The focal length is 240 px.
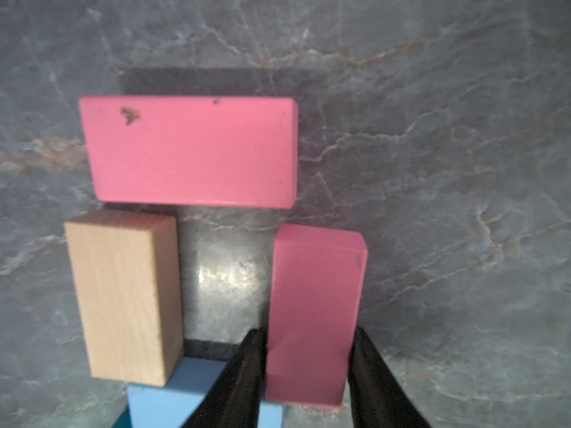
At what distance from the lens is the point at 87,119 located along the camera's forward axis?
71mm

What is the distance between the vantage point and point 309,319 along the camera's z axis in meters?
0.079

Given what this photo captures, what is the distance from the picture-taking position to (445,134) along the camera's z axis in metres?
0.072

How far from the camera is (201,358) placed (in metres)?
0.109

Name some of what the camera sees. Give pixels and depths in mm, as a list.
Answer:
- grey marbled tabletop [478,222]: 78 mm
- tan wooden block [122,296]: 87 mm
- flat pink rectangular block [317,281]: 75 mm

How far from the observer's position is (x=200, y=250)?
0.095m

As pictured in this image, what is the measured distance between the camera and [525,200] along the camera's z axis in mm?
74

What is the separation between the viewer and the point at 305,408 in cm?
10.9

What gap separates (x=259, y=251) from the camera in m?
0.091

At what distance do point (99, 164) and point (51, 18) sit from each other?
1.86 inches

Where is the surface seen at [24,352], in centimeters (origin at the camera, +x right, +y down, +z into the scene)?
(-11.8, 5.9, 12.0)

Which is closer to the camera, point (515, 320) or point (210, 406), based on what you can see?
point (210, 406)

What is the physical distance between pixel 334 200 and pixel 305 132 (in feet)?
0.077

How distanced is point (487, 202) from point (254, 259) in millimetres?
83

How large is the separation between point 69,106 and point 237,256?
0.243 ft

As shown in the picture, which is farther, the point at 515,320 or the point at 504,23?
the point at 515,320

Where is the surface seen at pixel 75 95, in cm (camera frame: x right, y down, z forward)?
(-7.0, -3.7, 8.5)
